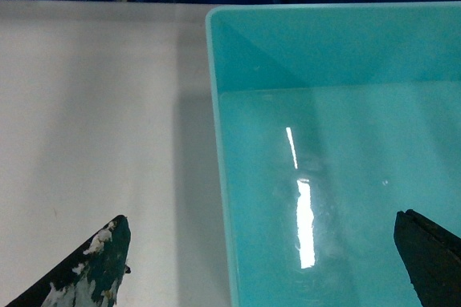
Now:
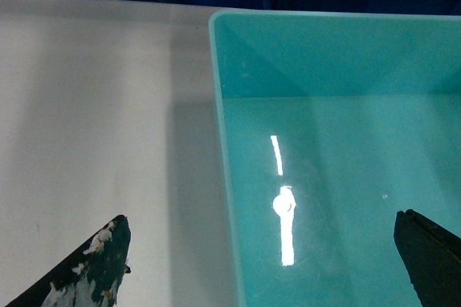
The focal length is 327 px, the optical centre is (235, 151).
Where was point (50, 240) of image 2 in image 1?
[67, 225]
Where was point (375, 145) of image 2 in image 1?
[377, 133]
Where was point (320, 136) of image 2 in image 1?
[322, 126]
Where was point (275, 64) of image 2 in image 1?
[274, 57]
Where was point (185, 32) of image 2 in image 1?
[191, 30]
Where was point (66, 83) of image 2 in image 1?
[80, 82]
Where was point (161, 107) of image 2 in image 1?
[168, 101]
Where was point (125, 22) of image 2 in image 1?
[135, 23]
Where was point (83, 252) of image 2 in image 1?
on the gripper
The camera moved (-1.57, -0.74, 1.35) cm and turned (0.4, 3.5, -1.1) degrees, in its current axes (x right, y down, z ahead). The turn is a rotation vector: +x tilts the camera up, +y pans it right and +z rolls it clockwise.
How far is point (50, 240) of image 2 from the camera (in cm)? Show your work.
Match in image 1: (67, 225)
Lens distortion: small
With the camera's turn undone = (67, 225) rotated by (-0.4, -3.5, 1.1) degrees = (39, 226)
Parallax in y = 226 − 240 = -14 px
Pixels from centre = 226 − 151 = 75 px
Depth = (focal length × move down − pixels from centre × move ahead) / parallax = (327 × (-0.74) − 75 × 1.35) / (-14) = (-241.98 − 101.25) / (-14) = -343.23 / (-14) = 24.5 cm
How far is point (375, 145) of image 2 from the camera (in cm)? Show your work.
Match in image 1: (377, 133)
Lens distortion: small
With the camera's turn undone = (377, 133) rotated by (-0.4, -3.5, 1.1) degrees = (354, 138)
Parallax in x = 354 − 375 = -21 px
Pixels from centre = 354 − 235 = 119 px
Depth = (focal length × move right − pixels from centre × move ahead) / parallax = (327 × (-1.57) − 119 × 1.35) / (-21) = (-513.39 − 160.65) / (-21) = -674.04 / (-21) = 32.1 cm
